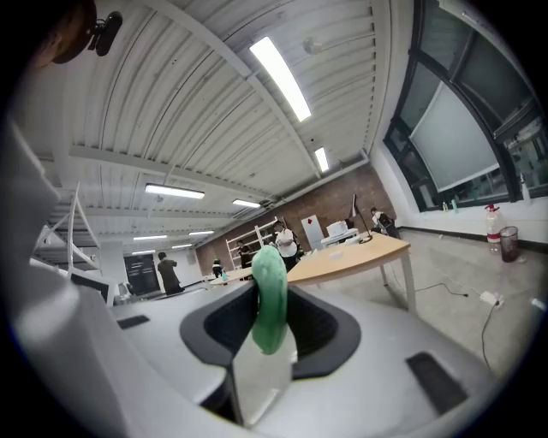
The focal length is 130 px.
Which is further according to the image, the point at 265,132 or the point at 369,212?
the point at 369,212

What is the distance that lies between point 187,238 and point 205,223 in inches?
43.03

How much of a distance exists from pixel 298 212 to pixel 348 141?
3.045m

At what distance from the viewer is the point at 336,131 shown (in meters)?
2.489

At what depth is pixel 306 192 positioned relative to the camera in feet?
15.654

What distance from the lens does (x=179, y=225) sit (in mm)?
4595

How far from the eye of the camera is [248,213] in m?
5.493

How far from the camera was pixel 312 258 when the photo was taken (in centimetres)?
146.9

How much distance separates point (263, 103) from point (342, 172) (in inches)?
141.94

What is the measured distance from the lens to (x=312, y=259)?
4.665 ft

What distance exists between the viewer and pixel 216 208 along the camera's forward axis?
4504mm

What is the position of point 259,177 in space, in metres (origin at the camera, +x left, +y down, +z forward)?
(0.357, -1.124, 3.566)

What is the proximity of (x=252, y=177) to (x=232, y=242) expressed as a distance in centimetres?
330.2

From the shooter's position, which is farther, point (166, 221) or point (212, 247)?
point (212, 247)

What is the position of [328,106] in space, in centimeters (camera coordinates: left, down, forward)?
(-99.5, -197.5, 178.2)

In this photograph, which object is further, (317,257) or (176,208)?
(176,208)

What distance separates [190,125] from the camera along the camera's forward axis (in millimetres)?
1429

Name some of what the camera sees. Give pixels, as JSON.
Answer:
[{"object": "soap", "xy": [269, 294]}]
